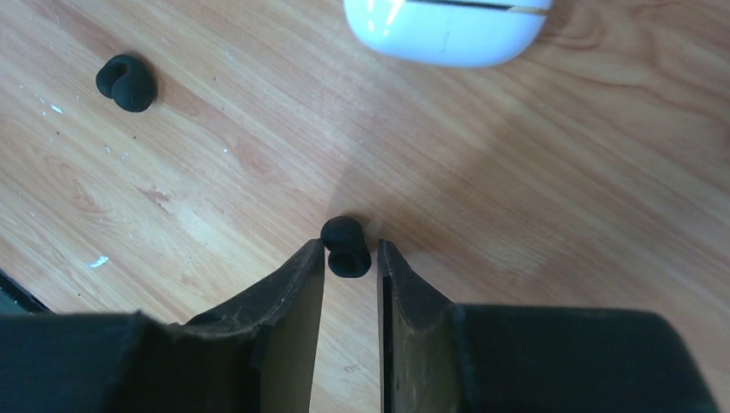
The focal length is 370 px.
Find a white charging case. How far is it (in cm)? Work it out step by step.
Location: (448, 30)
Opposite edges: (353, 33), (539, 33)
Apparent span = 539 - 353 = 186 px
Actual span ~ 4.8 cm
Depth = focal length * actual span / apparent span = 370 * 4.8 / 186 = 9.5 cm
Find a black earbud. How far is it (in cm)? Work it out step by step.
Location: (345, 249)
Opposite edges: (336, 216), (355, 277)
Apparent span = sqrt((355 - 336)**2 + (277 - 216)**2) = 64 px
Actual span ~ 2.6 cm
Depth = focal length * actual span / apparent span = 370 * 2.6 / 64 = 15.0 cm
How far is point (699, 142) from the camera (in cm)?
9.8
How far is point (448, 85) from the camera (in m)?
0.117
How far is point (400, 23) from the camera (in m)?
0.092
